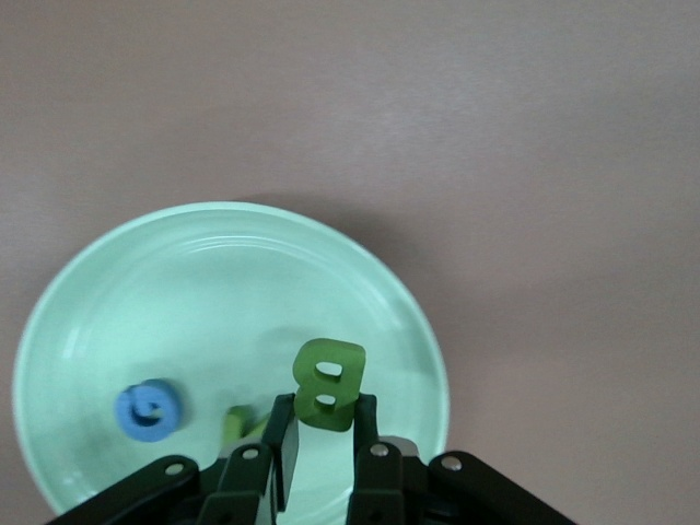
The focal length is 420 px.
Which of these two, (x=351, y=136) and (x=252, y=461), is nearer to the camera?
(x=252, y=461)

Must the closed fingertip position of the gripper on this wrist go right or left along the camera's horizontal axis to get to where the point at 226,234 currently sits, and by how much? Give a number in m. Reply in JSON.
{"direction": "left", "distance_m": 0.047}

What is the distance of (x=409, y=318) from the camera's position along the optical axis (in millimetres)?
191

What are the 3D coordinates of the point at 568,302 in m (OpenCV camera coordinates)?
(0.110, 0.019, 0.215)

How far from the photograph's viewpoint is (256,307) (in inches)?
8.23

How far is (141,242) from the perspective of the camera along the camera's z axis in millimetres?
189

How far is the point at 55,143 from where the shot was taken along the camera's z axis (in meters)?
0.197

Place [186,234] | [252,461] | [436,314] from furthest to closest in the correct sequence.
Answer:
[436,314]
[186,234]
[252,461]

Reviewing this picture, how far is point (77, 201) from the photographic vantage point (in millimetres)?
202

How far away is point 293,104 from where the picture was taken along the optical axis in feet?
0.640

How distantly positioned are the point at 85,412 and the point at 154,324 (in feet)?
0.191

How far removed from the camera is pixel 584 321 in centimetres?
21.7

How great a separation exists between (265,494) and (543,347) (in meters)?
0.170

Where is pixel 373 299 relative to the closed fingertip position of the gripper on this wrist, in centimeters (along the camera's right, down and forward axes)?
(2.1, -4.3, 3.7)

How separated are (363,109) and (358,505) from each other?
0.535 ft

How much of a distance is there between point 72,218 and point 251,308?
96 mm

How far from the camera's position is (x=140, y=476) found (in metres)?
0.106

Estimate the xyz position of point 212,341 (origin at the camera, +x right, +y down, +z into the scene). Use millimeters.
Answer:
(-70, 39, 213)

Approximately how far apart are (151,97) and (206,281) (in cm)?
8.9

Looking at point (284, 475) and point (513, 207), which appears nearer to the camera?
point (284, 475)

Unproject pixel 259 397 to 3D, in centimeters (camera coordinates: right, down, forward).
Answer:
(-4.8, 6.9, 21.8)

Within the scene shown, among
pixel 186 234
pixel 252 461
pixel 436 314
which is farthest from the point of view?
pixel 436 314

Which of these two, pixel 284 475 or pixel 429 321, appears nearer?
pixel 284 475

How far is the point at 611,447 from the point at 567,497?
3.8cm

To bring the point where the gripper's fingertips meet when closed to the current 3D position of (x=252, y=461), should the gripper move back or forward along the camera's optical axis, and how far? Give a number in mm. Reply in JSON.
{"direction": "back", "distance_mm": 50}

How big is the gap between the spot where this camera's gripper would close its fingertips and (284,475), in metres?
0.037

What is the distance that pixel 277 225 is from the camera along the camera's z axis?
187 millimetres
